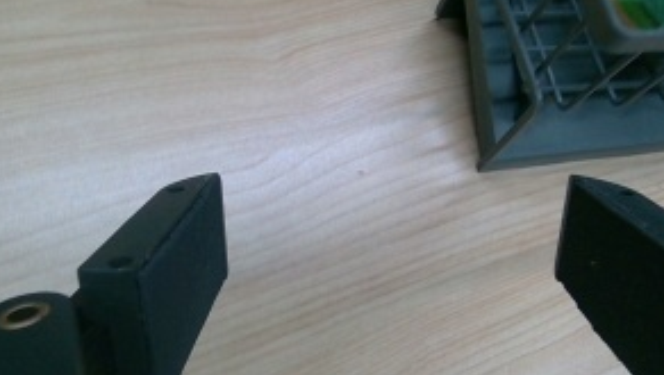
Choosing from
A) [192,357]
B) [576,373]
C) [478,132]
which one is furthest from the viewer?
[478,132]

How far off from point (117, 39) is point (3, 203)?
0.088m

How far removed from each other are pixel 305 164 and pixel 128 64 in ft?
0.308

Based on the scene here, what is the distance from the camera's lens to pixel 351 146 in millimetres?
232

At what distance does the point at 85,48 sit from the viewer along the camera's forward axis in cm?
22.7

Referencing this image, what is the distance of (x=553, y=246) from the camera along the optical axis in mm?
231

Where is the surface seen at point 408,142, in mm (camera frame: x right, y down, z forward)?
(37, -22, 237)

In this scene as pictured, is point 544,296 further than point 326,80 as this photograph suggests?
No

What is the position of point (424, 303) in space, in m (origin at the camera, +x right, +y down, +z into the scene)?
(0.040, 0.050, 0.211)

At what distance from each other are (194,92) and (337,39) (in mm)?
77

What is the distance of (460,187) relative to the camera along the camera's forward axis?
0.233m

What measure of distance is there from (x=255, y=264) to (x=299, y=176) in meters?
0.044

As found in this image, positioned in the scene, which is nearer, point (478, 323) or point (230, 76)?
point (478, 323)

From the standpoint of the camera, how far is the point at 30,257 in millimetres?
193

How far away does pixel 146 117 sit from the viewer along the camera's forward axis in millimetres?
220

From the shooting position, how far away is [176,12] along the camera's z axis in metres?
0.242

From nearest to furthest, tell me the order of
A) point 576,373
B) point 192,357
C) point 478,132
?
1. point 192,357
2. point 576,373
3. point 478,132

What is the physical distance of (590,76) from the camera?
233mm

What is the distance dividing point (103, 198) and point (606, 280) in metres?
0.187

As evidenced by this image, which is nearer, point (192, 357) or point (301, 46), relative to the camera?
point (192, 357)

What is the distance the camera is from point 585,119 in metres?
0.237

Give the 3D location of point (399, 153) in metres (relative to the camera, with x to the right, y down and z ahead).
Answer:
(0.032, -0.016, 0.235)

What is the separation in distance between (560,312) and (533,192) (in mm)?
58
